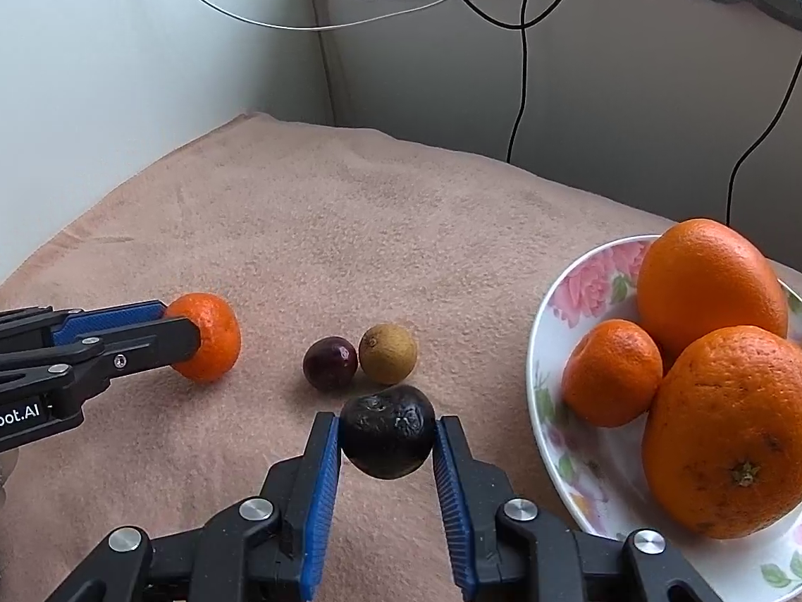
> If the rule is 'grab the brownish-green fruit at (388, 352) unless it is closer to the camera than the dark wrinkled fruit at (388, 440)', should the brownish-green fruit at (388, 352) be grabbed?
Yes.
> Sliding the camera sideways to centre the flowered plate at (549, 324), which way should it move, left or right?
Right.
